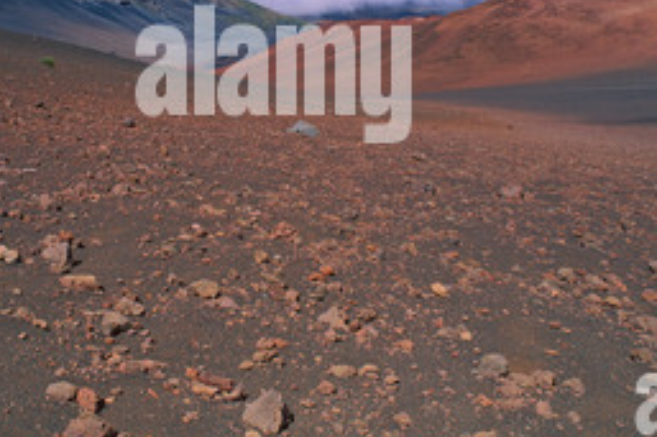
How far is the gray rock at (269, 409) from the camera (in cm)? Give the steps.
Edges: (244, 426), (286, 405)
True size: about 24.2 cm
Size in the image = sqrt((286 - 244)^2 + (426 - 405)^2) = 47 px
Focal length: about 830 px
Distance = focal length * true size / size in the image = 830 * 24.2 / 47 = 427.4 cm
